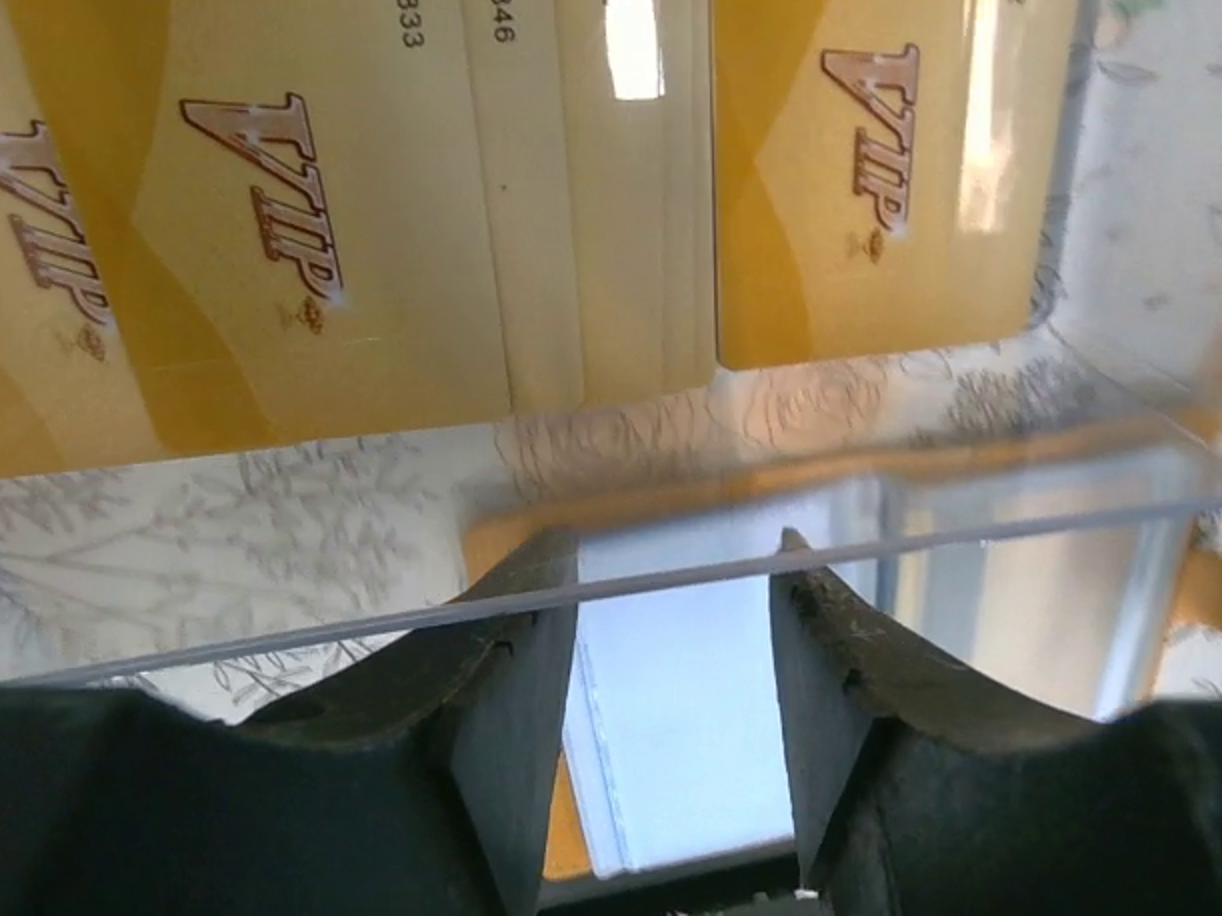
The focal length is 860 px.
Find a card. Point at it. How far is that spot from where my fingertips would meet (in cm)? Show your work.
Where the fingertips would meet: pixel (669, 553), depth ≈ 14.9 cm
Card: pixel (251, 81), depth ≈ 11.5 cm
Ahead = object depth - fingertip depth = 11.5 - 14.9 = -3.4 cm
Right of the fingertips ≈ -5.6 cm
Down from the fingertips ≈ -6.8 cm
Straight-line distance = sqrt(ahead^2 + right^2 + down^2) = sqrt((-3.4)^2 + (-5.6)^2 + (-6.8)^2) = 9.4 cm
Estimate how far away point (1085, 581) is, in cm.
18.6
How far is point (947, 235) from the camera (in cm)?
14.4
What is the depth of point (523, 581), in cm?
11.7
